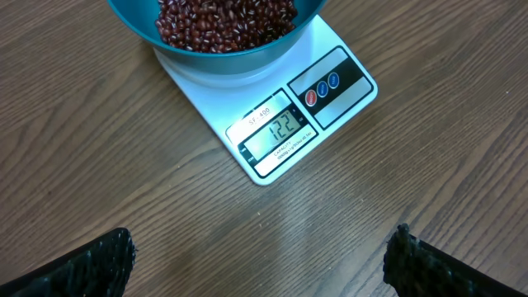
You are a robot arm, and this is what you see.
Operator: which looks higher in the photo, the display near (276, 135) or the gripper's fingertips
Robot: the display near (276, 135)
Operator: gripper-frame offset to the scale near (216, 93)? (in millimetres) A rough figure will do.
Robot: left by 44 / up by 10 / forward by 172
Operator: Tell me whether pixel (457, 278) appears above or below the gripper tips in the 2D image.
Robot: below
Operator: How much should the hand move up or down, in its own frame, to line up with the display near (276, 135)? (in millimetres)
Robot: down by 25
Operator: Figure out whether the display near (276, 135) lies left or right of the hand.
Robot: right
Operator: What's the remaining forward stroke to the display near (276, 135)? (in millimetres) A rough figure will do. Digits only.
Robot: 155
